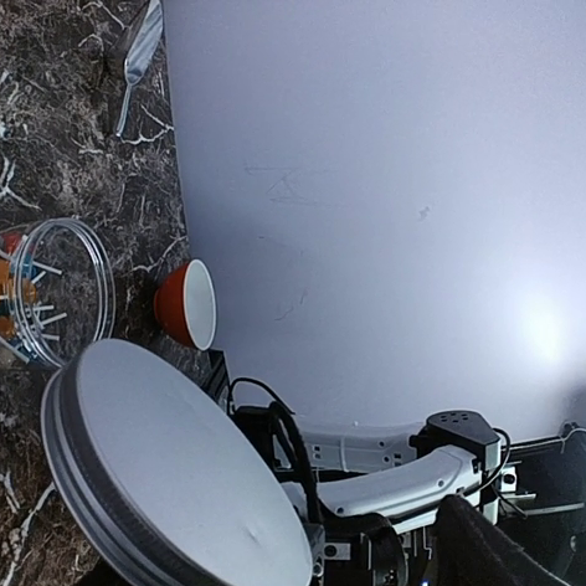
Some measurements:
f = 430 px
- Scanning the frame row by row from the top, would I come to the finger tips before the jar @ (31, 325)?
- no
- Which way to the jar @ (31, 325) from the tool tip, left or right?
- left
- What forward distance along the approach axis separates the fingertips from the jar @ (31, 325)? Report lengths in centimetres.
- ~9.9cm
